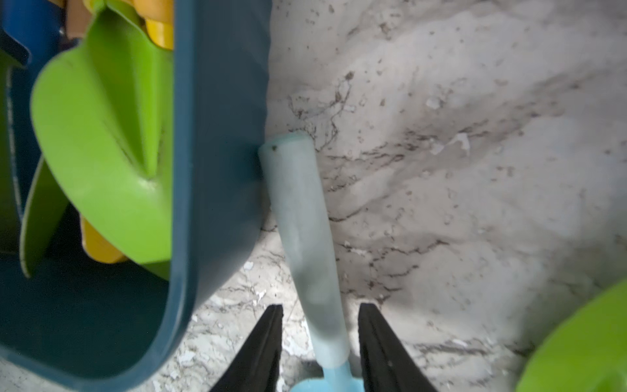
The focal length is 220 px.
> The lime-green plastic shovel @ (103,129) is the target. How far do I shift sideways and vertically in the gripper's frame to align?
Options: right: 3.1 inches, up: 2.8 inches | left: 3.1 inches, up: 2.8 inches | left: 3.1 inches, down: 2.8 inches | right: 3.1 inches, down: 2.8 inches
left: 3.1 inches, up: 2.8 inches
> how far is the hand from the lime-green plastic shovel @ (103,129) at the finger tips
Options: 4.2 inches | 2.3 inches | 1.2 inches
4.2 inches
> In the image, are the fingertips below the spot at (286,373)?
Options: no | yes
no
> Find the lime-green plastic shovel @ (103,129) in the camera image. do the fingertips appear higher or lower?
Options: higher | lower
lower
